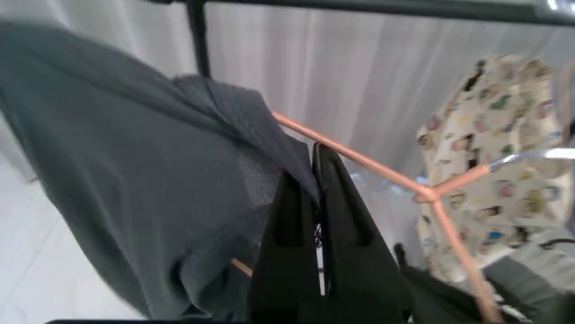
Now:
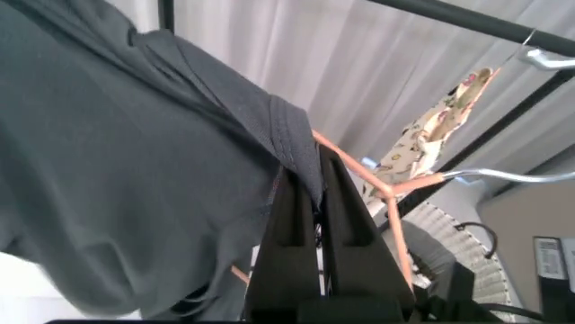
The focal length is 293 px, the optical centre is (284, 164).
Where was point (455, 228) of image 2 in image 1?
[541, 247]
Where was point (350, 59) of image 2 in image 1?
[389, 78]
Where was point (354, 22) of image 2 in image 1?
[387, 40]
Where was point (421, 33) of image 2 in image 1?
[462, 40]
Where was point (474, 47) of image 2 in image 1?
[528, 43]
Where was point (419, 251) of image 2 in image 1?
[499, 277]
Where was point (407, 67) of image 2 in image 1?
[452, 76]
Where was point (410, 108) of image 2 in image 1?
hidden
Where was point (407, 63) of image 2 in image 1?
[451, 72]
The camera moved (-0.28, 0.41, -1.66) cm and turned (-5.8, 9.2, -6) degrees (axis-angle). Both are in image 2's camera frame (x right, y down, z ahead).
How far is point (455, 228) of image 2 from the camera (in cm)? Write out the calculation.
In image 1: (541, 247)
Lens distortion: small
Without the rotation = (541, 247) rotated by (5.8, -9.2, 6) degrees = (456, 229)
Shift in x = 456 - 455 = 1 px, too small to triangulate
Depth ~ 111.0 cm
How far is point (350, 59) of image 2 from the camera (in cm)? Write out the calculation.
In image 1: (389, 78)
Lens distortion: small
Without the rotation = (389, 78) rotated by (5.8, -9.2, 6) degrees = (351, 59)
Shift in x = 351 - 350 = 1 px, too small to triangulate
Depth ~ 115.6 cm
